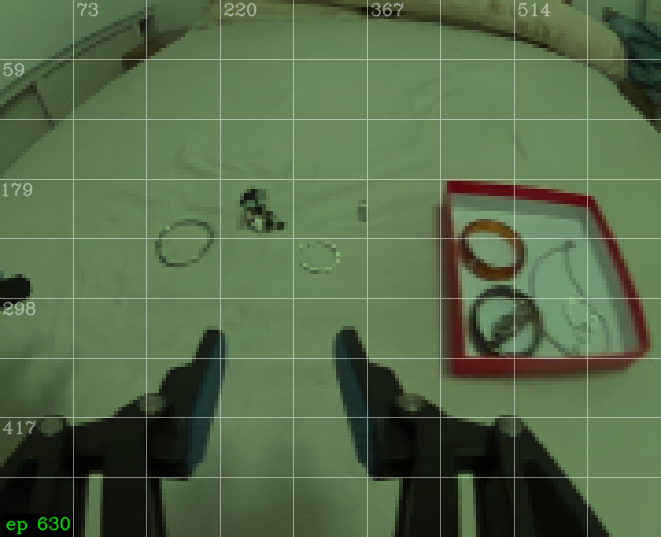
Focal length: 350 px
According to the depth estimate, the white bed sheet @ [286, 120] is 0.518m from the camera.
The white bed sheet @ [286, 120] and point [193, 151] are 0.157m apart.
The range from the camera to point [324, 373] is 0.267m.
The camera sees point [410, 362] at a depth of 0.270m.
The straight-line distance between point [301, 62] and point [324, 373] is 0.713m.
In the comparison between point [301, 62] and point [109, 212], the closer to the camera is point [109, 212].
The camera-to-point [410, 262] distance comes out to 0.333m.
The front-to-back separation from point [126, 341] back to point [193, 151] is 0.195m.
